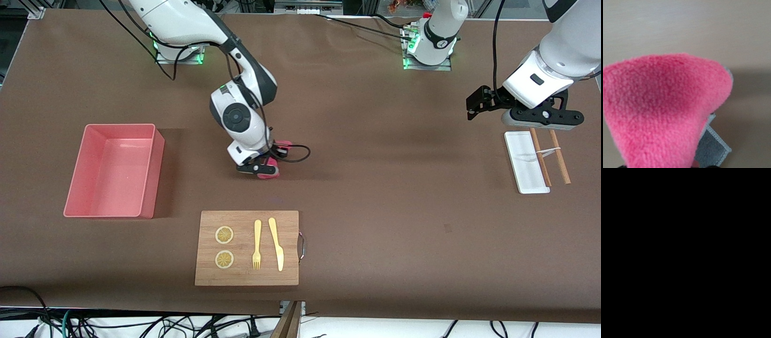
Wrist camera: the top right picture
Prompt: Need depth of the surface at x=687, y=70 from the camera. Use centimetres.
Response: 9.3 centimetres

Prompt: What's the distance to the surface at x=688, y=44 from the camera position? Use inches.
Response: 7.0 inches

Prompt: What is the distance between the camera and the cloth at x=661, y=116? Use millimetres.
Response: 86 millimetres

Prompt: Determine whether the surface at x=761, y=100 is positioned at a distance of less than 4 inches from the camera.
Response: No

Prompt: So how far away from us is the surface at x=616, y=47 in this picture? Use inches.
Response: 7.4 inches

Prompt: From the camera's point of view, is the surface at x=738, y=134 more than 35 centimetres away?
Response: No

